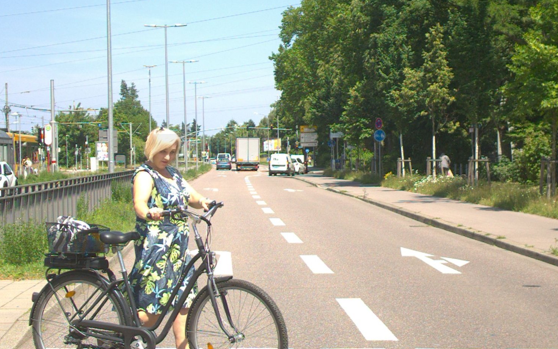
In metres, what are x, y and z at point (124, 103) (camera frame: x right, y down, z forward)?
(-4.96, -2.26, 41.61)

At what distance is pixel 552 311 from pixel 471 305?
2.70ft

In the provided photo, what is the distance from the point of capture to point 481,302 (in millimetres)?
13373

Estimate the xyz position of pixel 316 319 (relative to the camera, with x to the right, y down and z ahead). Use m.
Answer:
(0.34, 1.32, 11.89)

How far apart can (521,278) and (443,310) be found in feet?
12.4

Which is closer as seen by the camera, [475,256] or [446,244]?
[475,256]

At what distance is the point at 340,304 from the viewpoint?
13196 millimetres

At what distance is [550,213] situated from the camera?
29.5 metres

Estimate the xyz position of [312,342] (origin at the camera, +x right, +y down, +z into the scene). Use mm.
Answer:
(272, 1342, 10483)

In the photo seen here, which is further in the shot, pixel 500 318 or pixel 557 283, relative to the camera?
pixel 557 283

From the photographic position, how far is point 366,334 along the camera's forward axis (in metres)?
10.9

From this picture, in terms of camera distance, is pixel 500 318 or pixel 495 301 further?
pixel 495 301

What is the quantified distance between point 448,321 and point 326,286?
3.35m

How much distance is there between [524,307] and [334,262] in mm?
5537

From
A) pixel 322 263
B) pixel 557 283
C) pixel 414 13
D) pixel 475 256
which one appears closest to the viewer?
pixel 557 283

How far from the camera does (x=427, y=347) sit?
1027 centimetres

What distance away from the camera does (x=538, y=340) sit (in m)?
10.7

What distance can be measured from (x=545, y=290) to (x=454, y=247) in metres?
6.86

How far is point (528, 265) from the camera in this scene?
18.1 m

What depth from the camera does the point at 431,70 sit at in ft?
196

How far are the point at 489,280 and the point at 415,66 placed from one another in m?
43.5

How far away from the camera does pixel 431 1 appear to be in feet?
194

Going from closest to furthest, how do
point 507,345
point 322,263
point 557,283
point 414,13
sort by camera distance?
point 507,345 < point 557,283 < point 322,263 < point 414,13
